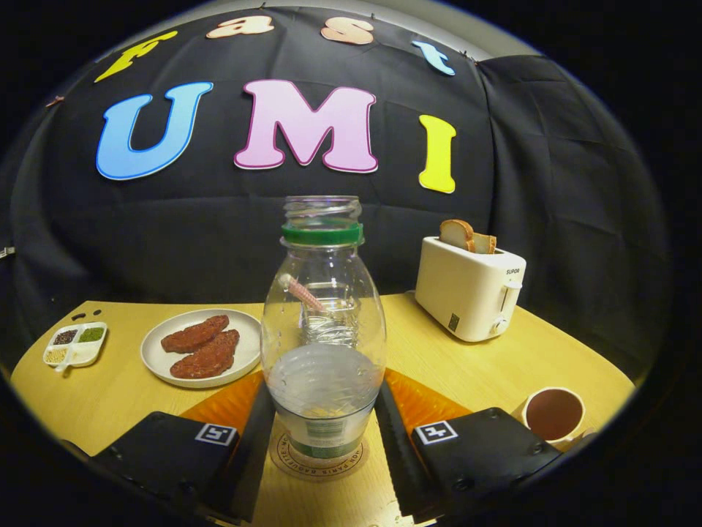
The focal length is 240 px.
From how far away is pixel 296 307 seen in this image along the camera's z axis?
8.7cm

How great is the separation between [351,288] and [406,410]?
0.070 meters

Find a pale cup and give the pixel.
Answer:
[553,413]

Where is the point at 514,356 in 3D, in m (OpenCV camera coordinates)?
(0.281, 0.171, 0.304)

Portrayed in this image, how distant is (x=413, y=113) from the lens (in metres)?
0.573

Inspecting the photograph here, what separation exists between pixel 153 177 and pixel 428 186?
714 mm

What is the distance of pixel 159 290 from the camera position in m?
0.422

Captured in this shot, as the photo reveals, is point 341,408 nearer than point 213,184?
Yes

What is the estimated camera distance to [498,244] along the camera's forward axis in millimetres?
866

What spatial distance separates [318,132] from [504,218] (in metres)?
0.803

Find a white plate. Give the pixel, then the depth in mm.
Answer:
(158, 359), 235 mm

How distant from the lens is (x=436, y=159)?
64.3cm

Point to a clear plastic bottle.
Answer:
[322, 322]

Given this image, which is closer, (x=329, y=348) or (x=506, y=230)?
(x=329, y=348)

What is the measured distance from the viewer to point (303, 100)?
43.9cm

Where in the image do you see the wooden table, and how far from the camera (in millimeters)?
(483, 373), 270 millimeters

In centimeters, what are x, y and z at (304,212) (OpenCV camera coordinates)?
(-1.7, -2.2, 8.5)

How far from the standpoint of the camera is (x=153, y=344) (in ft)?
0.834

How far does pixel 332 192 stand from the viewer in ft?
1.714

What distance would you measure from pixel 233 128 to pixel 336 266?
0.522 metres

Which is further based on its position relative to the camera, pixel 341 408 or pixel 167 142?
pixel 167 142

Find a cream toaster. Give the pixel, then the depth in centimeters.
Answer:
[469, 289], 33.6 centimeters

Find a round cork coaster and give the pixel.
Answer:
[293, 460]
